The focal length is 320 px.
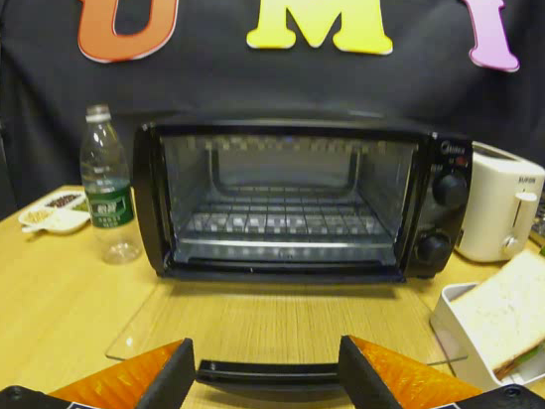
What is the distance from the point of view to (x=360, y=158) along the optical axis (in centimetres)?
48.6

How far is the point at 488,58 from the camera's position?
61.0 centimetres

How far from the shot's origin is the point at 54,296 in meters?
0.290

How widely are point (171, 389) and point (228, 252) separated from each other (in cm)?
24.1

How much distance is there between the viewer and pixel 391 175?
1.139 ft

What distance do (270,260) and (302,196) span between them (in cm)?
18.3

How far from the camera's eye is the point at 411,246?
313 mm

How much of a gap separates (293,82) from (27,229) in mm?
644

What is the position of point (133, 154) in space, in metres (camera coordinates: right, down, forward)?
(-0.130, -0.054, 0.274)

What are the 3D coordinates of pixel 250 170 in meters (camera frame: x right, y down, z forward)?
(-0.035, -0.062, 0.499)

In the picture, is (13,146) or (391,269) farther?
(13,146)

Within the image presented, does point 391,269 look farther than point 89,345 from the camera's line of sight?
Yes

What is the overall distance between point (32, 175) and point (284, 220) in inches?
30.05

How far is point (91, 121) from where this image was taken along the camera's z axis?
1.018 feet

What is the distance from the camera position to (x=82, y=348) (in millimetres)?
225

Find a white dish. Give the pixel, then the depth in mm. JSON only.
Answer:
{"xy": [460, 334], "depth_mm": 212}

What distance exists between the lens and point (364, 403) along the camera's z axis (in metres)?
0.097
